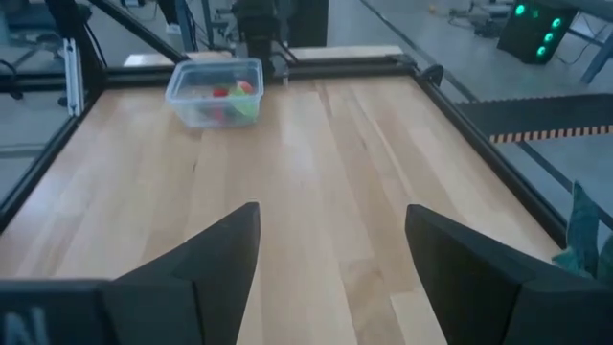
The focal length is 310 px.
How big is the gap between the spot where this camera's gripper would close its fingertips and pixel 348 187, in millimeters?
374

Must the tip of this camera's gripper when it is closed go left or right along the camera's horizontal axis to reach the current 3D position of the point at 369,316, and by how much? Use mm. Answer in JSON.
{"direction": "right", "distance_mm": 58}

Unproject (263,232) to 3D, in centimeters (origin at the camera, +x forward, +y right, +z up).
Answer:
(41.4, -5.5, -8.2)

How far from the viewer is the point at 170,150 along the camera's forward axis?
0.54 meters

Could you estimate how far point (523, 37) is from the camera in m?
3.02

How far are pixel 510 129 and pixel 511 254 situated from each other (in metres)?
2.48

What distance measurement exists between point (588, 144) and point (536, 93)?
0.64 m

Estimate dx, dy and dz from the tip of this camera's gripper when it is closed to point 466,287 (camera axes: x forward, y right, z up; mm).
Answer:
(-36, 28, -9)

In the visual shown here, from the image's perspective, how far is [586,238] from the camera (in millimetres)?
214

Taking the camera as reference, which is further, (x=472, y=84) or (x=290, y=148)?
(x=472, y=84)

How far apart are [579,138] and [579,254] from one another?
2587mm

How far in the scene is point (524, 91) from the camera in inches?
100.69

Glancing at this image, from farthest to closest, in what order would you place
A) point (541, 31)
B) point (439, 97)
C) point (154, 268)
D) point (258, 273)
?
point (541, 31), point (439, 97), point (258, 273), point (154, 268)

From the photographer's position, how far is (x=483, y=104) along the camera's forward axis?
93.41 inches

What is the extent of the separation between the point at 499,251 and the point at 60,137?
2.238 ft

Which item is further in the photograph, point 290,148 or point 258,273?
point 290,148

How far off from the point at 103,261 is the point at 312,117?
1.377 ft

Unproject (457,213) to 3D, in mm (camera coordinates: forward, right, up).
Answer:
(444, 217, -61)

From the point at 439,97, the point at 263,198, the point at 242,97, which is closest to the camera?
the point at 263,198

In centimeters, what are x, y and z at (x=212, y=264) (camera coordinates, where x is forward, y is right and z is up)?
(6.8, -2.0, -2.1)

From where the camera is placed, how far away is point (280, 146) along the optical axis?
21.75 inches

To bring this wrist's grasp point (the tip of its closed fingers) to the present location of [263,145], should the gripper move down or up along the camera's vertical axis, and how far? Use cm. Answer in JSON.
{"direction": "up", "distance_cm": 6.3}

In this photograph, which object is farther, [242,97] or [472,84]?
[472,84]

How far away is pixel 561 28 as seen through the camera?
9.102ft

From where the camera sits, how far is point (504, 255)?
0.227 feet

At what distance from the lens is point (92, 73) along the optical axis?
66.4cm

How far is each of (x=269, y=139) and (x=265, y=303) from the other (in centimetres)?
30.3
